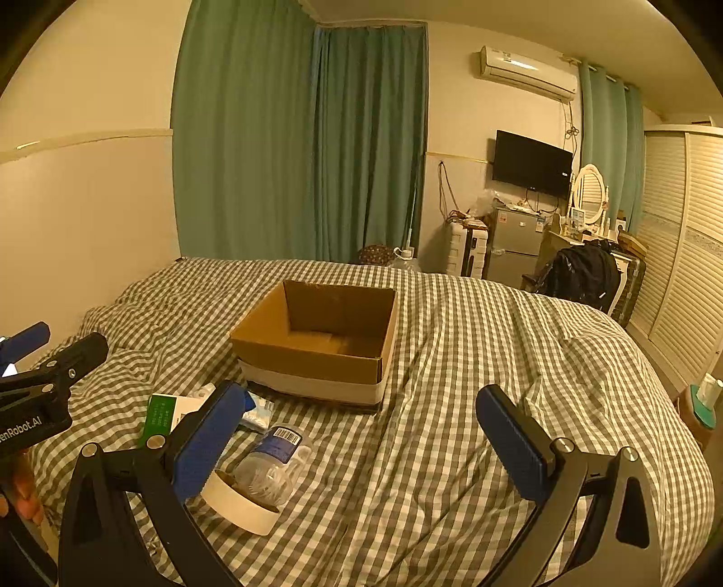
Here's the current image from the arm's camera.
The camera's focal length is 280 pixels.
Query: Where along the depth axis is the green-and-white carton, counting from the camera? Tell me briefly.
Result: Around 23 centimetres.
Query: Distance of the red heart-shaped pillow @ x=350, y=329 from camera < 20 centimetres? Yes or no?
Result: I'd need a view that shows the red heart-shaped pillow, and this one doesn't.
Query: Give a pixel on a grey checked duvet, and its distance along the optical axis in centimeters.
Result: x=475, y=361, 44 centimetres
Query: Give a pixel on the blue-white tissue packet, and its distance along the optical axis in centimeters.
Result: x=260, y=413, 34 centimetres
